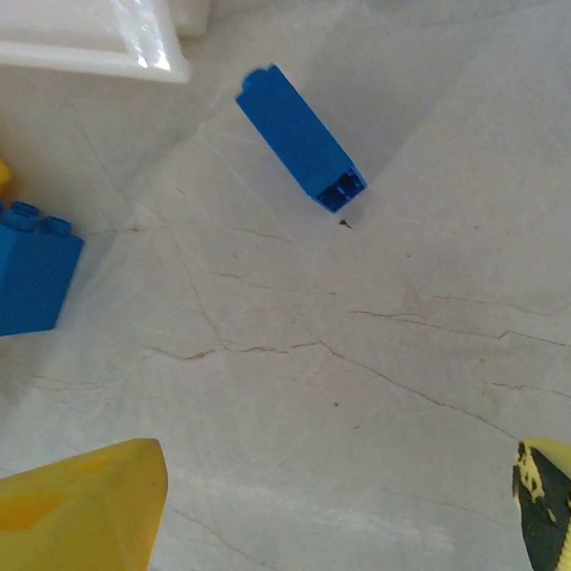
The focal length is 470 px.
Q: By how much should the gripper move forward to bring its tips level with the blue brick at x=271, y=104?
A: Approx. 0.074 m
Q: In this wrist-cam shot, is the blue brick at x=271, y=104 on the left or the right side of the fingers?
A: Left
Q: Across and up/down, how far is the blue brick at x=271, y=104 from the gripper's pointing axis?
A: 0.019 m left, then 0.061 m up
